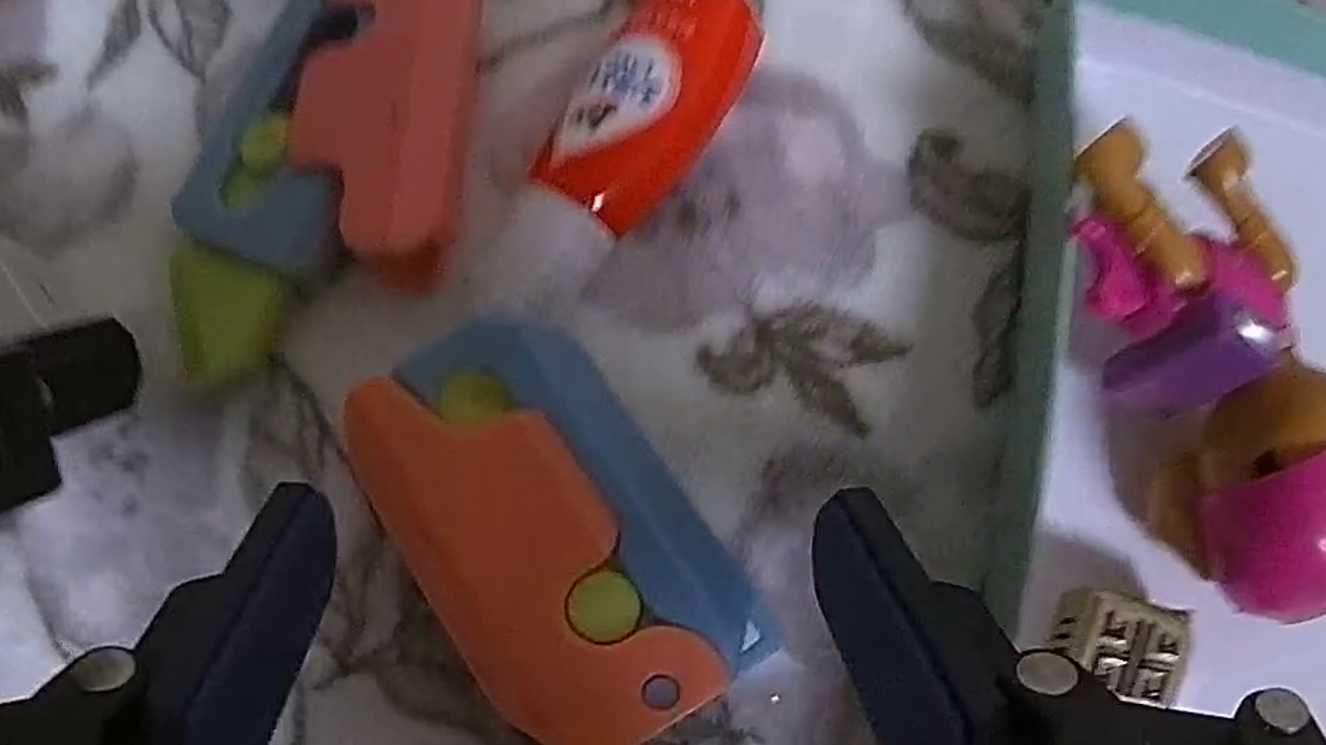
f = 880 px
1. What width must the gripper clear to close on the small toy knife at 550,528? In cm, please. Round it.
4
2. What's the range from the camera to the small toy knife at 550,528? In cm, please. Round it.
12
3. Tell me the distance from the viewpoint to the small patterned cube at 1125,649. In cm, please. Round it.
10
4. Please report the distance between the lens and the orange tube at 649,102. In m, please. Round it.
0.15
